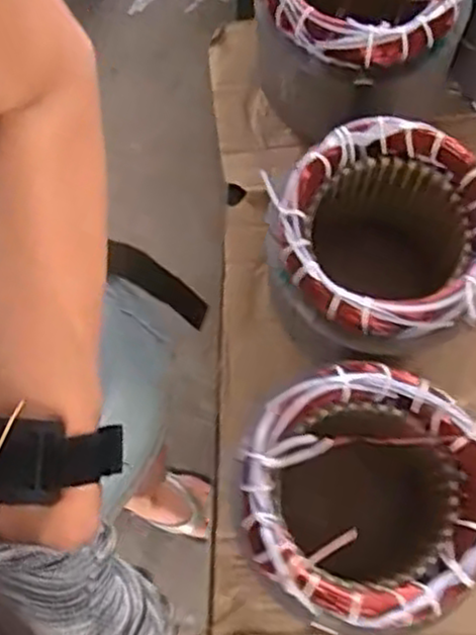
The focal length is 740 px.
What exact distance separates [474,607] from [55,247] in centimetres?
41.1

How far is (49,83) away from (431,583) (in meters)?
0.32

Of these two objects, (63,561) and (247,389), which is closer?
(63,561)

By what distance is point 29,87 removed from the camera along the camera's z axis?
0.984 ft

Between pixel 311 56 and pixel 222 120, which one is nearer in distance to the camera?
pixel 311 56

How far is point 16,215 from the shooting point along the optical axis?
0.32 m

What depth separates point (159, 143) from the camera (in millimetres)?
1498

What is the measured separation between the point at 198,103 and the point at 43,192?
1209 mm

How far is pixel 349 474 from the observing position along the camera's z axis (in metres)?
0.57

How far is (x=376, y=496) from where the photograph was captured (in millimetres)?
560

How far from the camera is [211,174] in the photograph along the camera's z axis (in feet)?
4.87

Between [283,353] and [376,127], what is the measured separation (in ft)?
0.68

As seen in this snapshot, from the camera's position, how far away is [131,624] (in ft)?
1.09

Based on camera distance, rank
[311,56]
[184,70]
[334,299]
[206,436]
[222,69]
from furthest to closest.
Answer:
[184,70] > [206,436] > [222,69] > [311,56] > [334,299]

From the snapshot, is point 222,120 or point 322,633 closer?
point 322,633

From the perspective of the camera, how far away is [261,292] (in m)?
0.61

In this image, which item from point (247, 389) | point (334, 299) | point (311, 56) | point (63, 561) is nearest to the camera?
point (63, 561)

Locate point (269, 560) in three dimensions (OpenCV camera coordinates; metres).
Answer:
(0.017, 0.133, 0.412)

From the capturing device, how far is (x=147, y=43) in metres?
1.48

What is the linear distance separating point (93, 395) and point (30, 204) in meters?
0.09

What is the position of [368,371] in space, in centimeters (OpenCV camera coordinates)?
(7.6, 3.1, 43.6)

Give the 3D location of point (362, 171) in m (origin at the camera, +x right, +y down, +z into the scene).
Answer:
(0.085, -0.100, 0.500)
